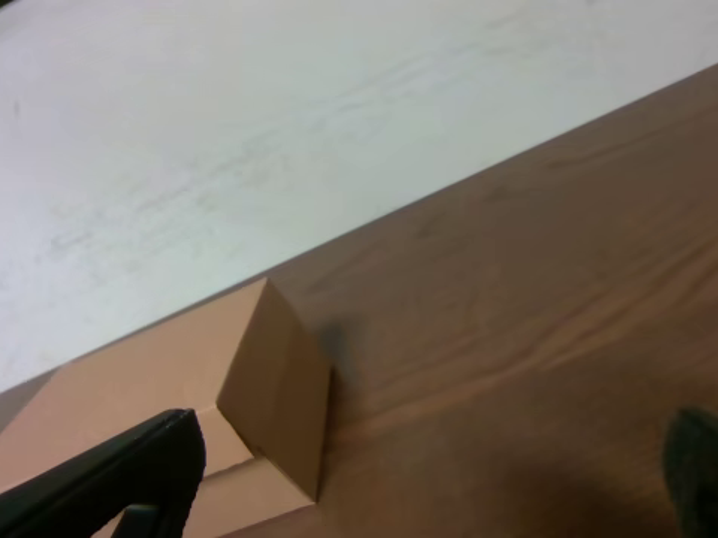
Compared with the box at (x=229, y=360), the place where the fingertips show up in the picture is lower.
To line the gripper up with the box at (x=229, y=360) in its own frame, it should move 119 mm left and 98 mm down.
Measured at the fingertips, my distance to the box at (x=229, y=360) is 225 mm.
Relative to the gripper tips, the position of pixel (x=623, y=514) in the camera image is lower.
